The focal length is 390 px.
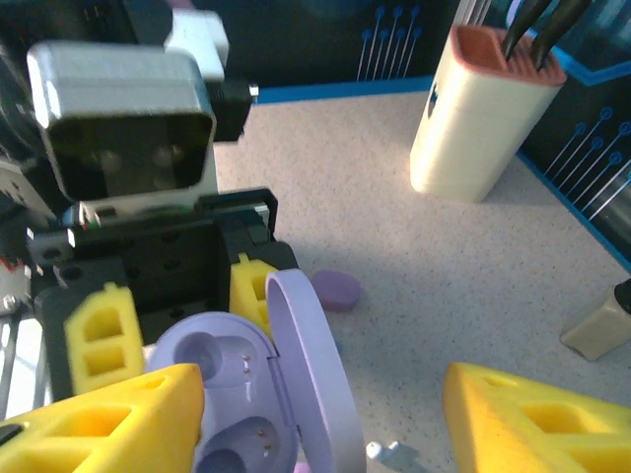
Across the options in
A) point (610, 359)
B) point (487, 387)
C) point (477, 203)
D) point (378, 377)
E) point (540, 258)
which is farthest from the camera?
point (477, 203)

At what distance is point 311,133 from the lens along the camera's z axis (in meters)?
0.661

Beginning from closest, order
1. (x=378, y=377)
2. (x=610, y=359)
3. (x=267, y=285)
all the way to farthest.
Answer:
(x=267, y=285), (x=378, y=377), (x=610, y=359)

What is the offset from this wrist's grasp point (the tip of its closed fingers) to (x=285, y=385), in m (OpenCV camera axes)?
(-0.011, 0.009, 0.023)

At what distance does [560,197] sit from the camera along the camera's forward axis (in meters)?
0.640

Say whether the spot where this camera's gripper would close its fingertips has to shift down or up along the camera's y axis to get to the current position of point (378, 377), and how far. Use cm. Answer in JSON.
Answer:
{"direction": "down", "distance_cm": 11.0}

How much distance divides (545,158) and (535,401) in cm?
72.3

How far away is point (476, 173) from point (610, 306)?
23.8cm

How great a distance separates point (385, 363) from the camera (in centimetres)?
41.5

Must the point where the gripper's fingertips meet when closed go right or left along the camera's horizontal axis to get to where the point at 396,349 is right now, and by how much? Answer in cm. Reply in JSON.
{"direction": "right", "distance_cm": 8.7}

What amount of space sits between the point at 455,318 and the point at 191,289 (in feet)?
1.213

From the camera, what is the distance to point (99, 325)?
0.399ft

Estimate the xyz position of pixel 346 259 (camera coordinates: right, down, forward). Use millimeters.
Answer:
(38, 25, 498)

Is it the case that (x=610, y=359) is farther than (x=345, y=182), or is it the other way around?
(x=345, y=182)

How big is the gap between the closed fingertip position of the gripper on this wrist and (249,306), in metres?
0.052

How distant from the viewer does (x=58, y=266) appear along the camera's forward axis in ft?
0.419

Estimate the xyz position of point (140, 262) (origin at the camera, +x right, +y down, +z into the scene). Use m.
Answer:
(-0.069, 0.009, 0.151)

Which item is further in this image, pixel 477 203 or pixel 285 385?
pixel 477 203

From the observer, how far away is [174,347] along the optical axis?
116 millimetres

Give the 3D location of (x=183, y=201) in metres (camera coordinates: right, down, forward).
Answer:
(-0.055, -0.016, 0.159)

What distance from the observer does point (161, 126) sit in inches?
4.00

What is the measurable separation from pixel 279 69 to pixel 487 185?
44.1 centimetres

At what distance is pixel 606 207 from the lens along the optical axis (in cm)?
58.6

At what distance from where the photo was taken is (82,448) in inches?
2.28

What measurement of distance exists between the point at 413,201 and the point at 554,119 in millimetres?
299

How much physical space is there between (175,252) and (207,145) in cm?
5.8

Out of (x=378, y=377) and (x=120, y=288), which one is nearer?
(x=120, y=288)
